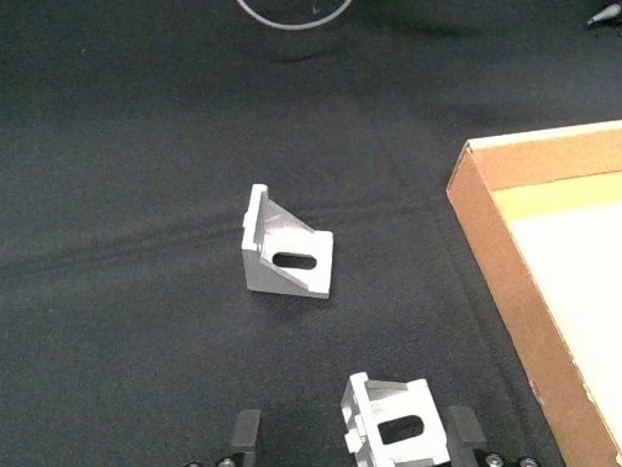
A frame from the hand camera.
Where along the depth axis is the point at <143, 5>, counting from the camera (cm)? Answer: 35.7
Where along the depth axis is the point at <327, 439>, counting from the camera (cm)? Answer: 20.0
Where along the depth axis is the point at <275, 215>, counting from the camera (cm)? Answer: 23.4
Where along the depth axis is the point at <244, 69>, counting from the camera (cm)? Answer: 32.6
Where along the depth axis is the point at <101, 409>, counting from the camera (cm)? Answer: 20.2
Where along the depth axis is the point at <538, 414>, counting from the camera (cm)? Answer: 21.0
